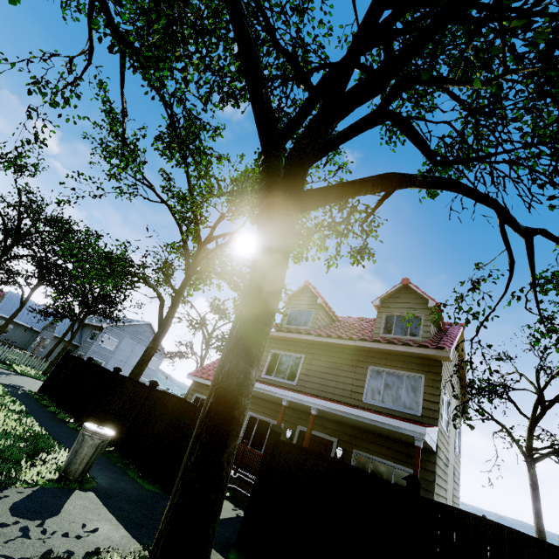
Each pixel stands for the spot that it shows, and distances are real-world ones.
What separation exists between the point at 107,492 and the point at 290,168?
733 cm

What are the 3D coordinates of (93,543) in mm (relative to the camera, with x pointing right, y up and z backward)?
(-2647, -3750, -3967)

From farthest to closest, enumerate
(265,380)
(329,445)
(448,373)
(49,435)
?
(265,380)
(448,373)
(329,445)
(49,435)

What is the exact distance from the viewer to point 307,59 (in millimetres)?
10242

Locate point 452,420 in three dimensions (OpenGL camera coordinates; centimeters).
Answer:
(505, -411, -815)

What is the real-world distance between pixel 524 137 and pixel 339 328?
393 inches

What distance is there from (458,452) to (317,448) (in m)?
8.11

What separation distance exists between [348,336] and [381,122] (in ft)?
30.7

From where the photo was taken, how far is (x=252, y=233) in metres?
22.2

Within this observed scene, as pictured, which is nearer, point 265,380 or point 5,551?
point 5,551

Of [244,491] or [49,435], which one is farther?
[244,491]

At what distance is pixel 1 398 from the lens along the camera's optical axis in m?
9.55

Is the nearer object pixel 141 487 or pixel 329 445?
pixel 141 487

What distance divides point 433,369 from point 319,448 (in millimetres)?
5090

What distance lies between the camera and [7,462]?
533cm

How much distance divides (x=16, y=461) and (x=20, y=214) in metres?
29.6

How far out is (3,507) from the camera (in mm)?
4078

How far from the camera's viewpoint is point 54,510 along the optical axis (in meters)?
4.42

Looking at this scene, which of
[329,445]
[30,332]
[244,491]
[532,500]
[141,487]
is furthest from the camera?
[30,332]

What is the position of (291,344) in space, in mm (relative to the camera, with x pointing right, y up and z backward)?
(578, -3188, -13695)

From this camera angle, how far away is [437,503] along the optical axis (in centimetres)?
438

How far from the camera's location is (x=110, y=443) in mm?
9023

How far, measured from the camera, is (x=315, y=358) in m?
12.6
